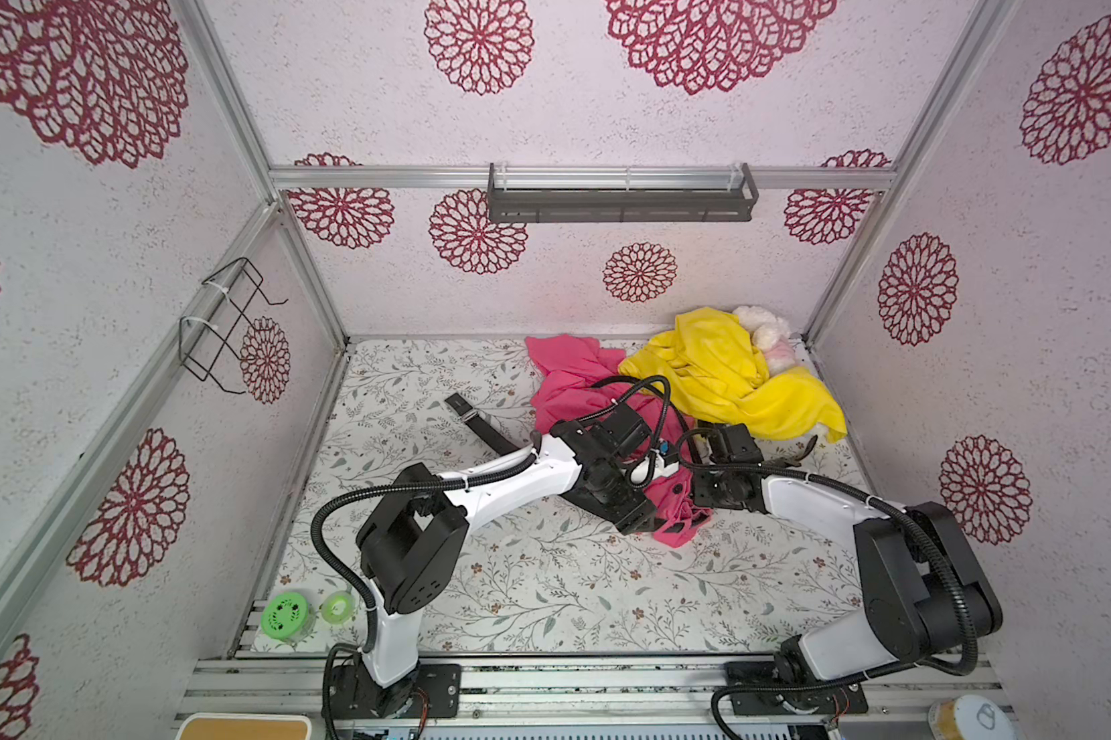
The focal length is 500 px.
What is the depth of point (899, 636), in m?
0.463
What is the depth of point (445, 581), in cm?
51.2
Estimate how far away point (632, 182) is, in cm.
94.5
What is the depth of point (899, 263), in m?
0.976
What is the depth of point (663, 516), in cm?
84.1
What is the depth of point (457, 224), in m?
1.040
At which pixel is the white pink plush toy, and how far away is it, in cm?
(782, 350), 106.9 cm
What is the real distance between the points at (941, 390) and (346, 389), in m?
1.187
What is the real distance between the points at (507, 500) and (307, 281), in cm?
83.6
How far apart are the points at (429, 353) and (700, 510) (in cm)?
71.7
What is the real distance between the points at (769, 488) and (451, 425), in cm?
65.4
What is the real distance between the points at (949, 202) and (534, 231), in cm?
75.2
